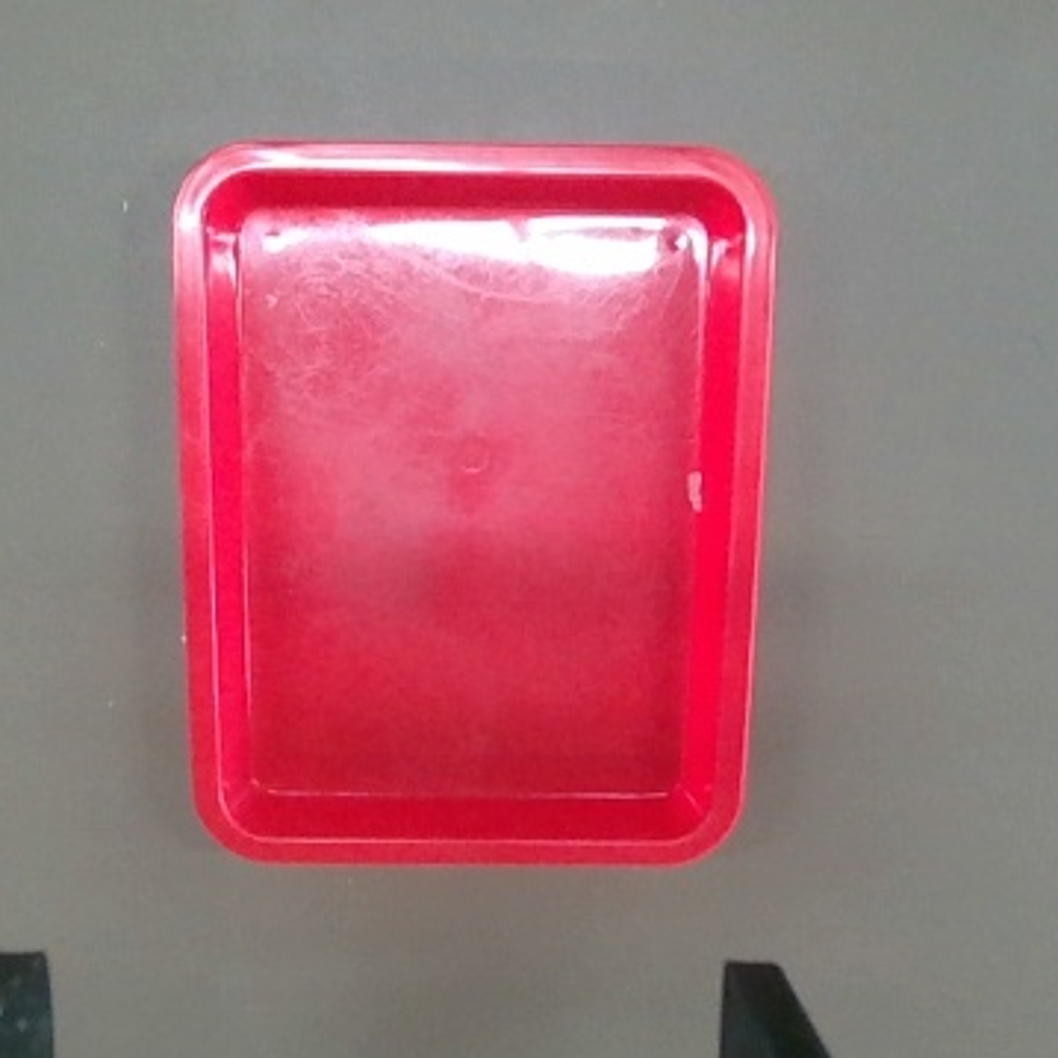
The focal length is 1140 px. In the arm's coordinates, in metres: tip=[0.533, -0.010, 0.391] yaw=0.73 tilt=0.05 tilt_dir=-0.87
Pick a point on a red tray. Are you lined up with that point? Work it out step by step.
Red tray: at (475, 366)
Where the gripper would land: (443, 562)
Error right in the image: about 0.017 m
Error up in the image: about 0.094 m
Image right, in the arm's axes = (cos(yaw), sin(yaw)) = (cos(0.73), sin(0.73)) = (0.745, 0.667)
Image up, in the arm's axes = (-sin(yaw), cos(yaw)) = (-0.667, 0.745)
Move = error right * image right + error up * image up = 0.017 * (0.745, 0.667) + 0.094 * (-0.667, 0.745) = (-0.050, 0.081) m
Goal = tip + move = (0.533, -0.010) + (-0.050, 0.081) = (0.483, 0.071) m
Length of the move = sqrt((-0.050)^2 + 0.081^2) = 0.095 m
Lined up (within 0.02 m)? 0.095 >= 0.02, so no
